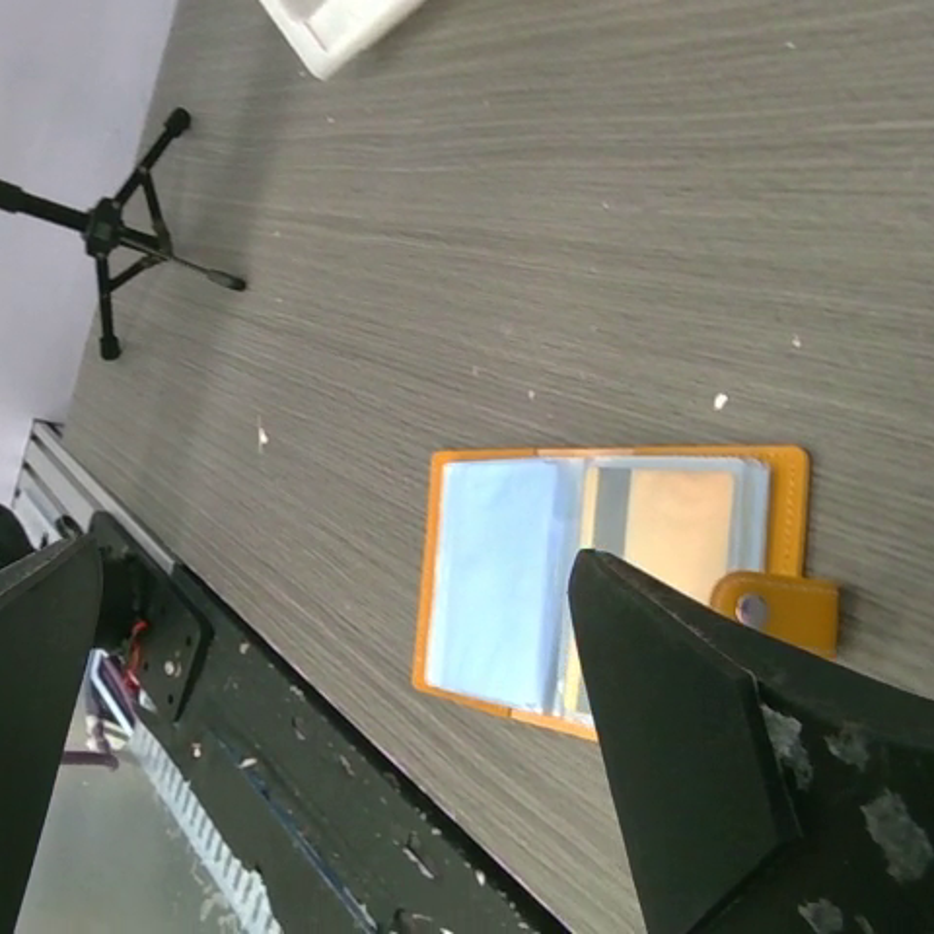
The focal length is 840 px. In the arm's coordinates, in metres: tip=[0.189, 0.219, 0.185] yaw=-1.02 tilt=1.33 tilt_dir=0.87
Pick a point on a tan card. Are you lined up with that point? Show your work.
Tan card: at (682, 541)
Going straight down, the gripper lands at: (785, 628)
Error right in the picture: about -0.024 m
Error up in the picture: about 0.029 m
Picture right, in the arm's axes = (cos(yaw), sin(yaw)) = (cos(-1.02), sin(-1.02)) = (0.523, -0.852)
Picture up, in the arm's axes = (-sin(yaw), cos(yaw)) = (0.852, 0.523)
Move = error right * picture right + error up * picture up = -0.024 * (0.523, -0.852) + 0.029 * (0.852, 0.523) = (0.012, 0.036) m
New position = tip + move = (0.189, 0.219) + (0.012, 0.036) = (0.201, 0.255) m
Distance to move = sqrt(0.012^2 + 0.036^2) = 0.038 m
Lined up (within 0.02 m)? 0.038 >= 0.02, so no
